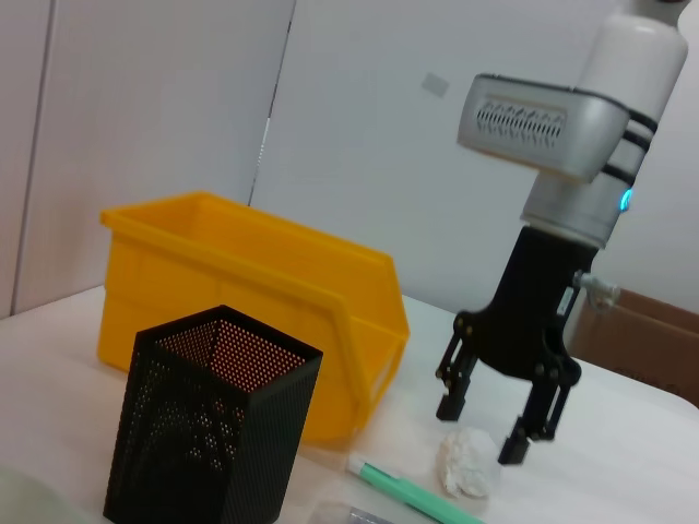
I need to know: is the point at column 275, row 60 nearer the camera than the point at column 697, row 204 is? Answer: Yes
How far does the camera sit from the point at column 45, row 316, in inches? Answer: 21.5
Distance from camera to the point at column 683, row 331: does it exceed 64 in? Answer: Yes
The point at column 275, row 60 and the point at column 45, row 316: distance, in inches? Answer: 17.5
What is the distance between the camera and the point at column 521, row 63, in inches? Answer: 30.7
